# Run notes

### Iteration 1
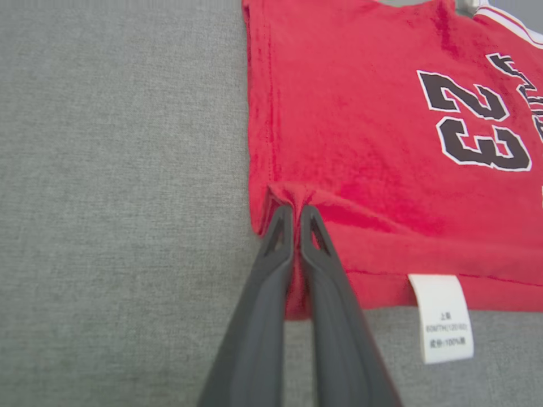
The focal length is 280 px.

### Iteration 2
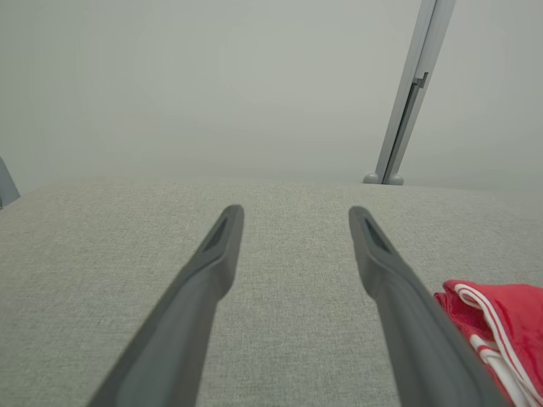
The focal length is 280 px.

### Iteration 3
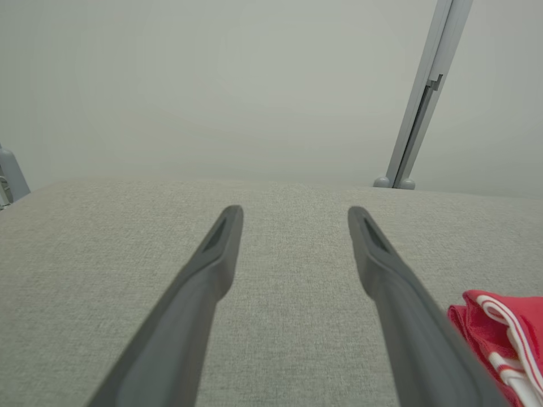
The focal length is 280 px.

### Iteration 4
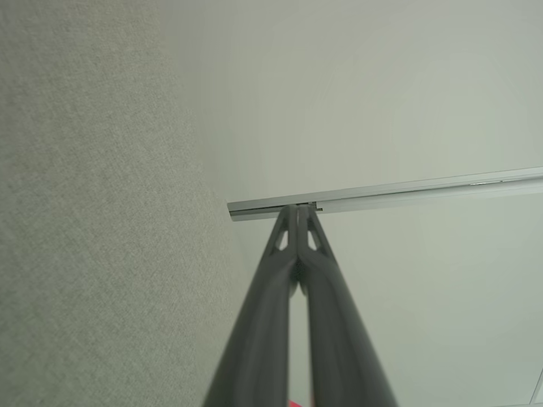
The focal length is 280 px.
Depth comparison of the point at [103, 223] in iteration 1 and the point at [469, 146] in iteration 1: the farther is the point at [469, 146] in iteration 1.
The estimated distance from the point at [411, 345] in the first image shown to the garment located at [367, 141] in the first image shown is five inches.
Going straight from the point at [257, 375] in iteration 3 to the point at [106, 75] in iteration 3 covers twenty-eight inches.
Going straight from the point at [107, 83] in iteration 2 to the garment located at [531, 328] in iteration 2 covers thirty-two inches.
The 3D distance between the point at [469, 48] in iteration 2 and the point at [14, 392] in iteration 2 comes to thirty-three inches.
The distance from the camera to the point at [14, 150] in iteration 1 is six inches.
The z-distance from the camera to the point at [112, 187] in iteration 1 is six inches.
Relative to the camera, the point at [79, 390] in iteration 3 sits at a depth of seven inches.
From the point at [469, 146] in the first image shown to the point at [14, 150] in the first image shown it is twelve inches.
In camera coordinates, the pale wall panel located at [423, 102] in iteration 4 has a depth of twenty-three inches.
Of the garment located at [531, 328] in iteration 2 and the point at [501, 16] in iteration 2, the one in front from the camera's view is the garment located at [531, 328] in iteration 2.
